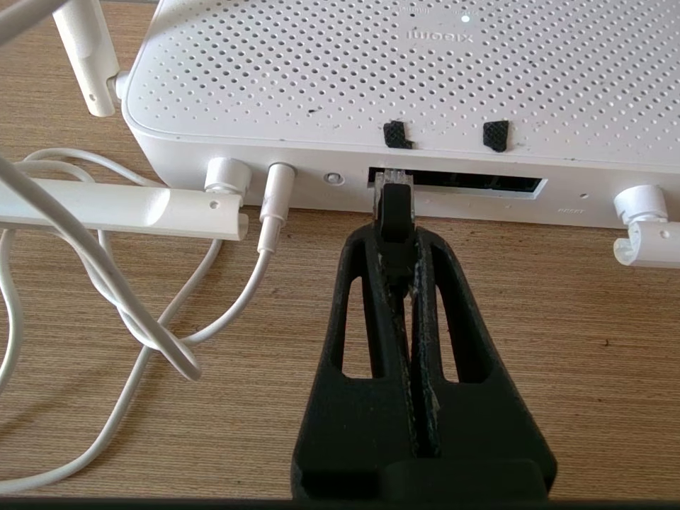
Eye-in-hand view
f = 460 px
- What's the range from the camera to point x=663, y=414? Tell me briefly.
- Roughly 0.144 meters.
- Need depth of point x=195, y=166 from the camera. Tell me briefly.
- Roughly 0.162 meters.
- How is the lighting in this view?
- The scene is lit well enough to see clearly, though the black gripper looks quite dark.
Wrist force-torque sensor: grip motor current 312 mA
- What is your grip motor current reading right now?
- 312 mA
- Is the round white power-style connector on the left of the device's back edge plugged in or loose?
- Plugged in
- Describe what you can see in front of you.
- A white Xiaomi router with a perforated top and jointed antennas sits on a wood-grain surface, with white cables looping on the left. Your black gripper reaches in from the bottom, holding a small clear connector at the slot of ports on the router's edge.
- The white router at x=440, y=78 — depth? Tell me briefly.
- Around 0.160 meters.
